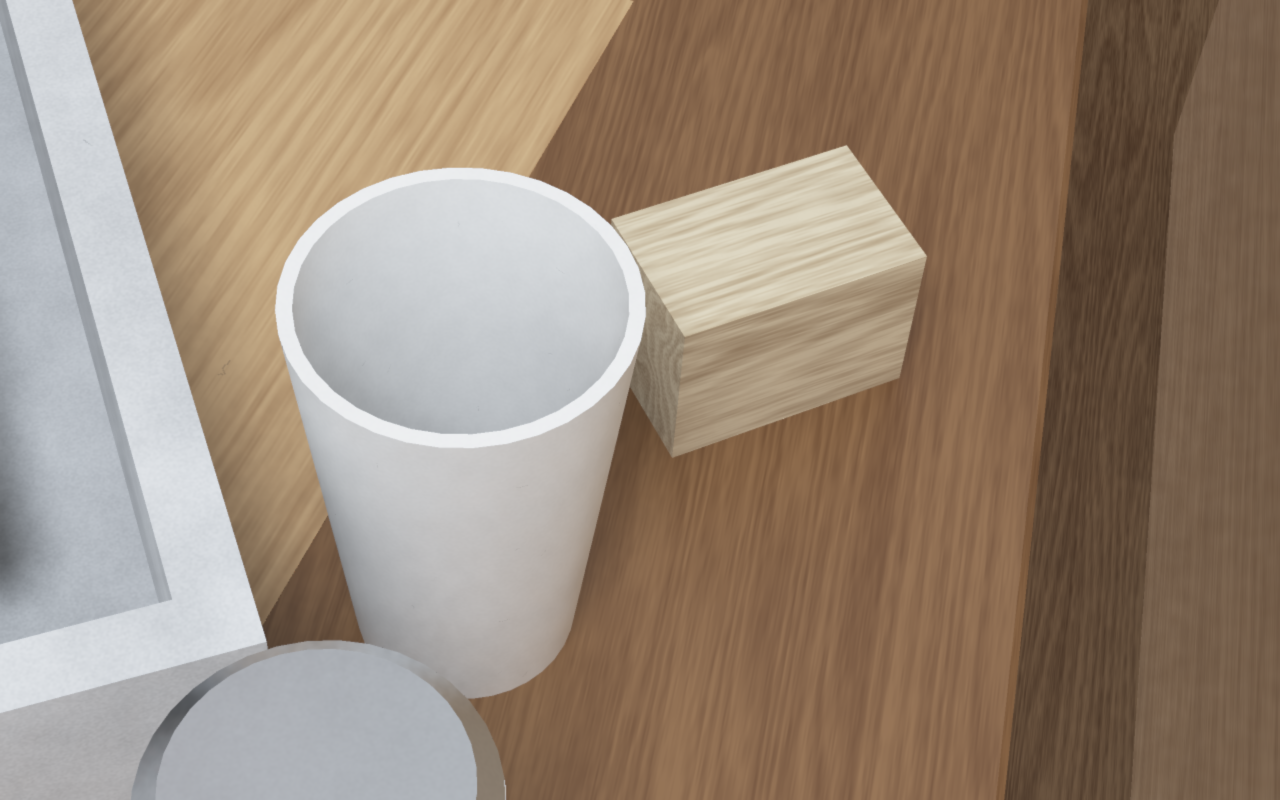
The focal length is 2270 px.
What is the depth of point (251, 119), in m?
0.586
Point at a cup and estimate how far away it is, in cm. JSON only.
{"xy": [462, 353], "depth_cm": 47.1}
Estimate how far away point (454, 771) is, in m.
0.322
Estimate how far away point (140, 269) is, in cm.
45.4
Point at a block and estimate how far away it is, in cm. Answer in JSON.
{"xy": [769, 298], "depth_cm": 50.0}
